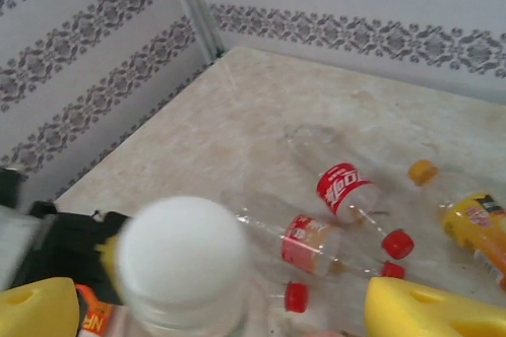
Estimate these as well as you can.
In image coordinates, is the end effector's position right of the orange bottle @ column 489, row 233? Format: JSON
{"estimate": false}
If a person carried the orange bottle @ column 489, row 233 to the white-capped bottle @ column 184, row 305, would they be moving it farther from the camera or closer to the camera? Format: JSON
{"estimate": "closer"}
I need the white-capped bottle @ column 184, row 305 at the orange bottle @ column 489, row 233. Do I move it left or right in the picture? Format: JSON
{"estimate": "right"}
